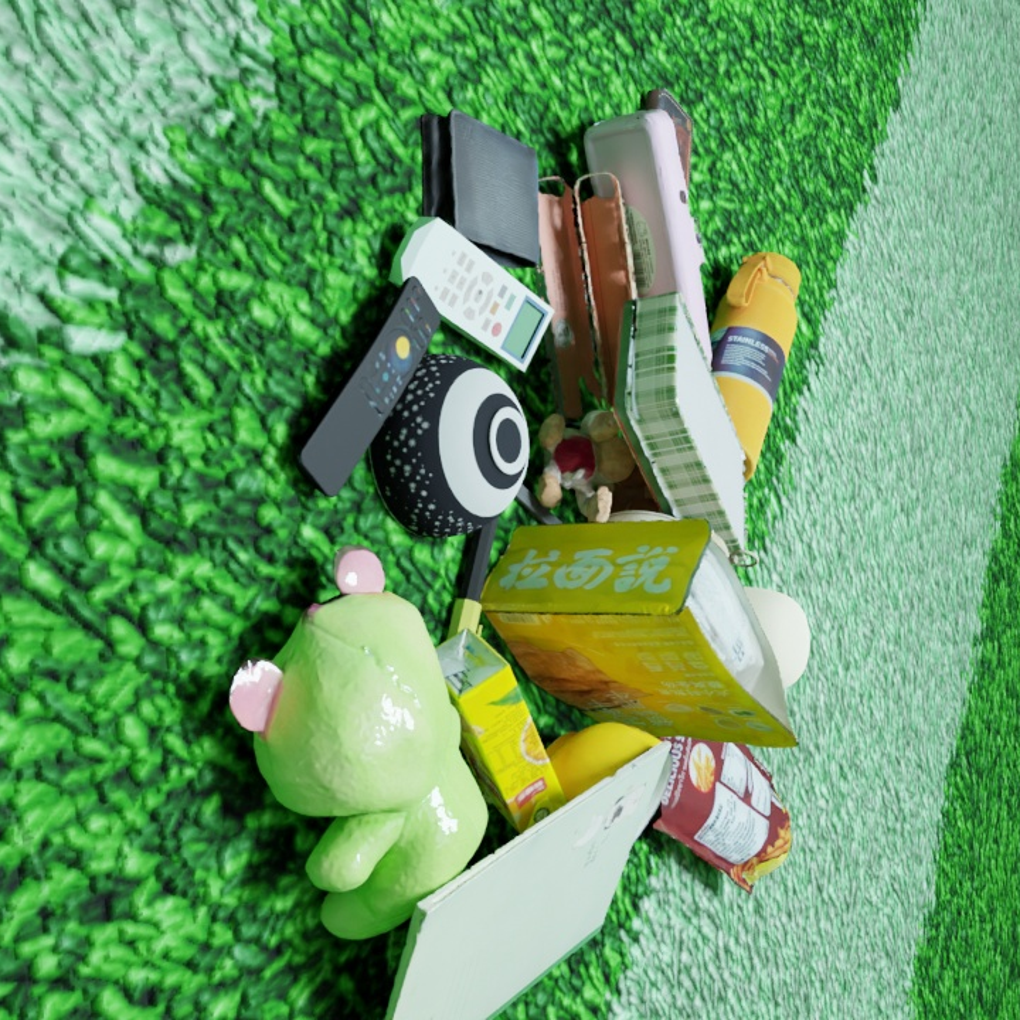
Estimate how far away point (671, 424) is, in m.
0.941
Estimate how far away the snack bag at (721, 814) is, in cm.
113.8
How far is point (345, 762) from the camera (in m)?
0.680
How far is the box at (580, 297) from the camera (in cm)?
97.7
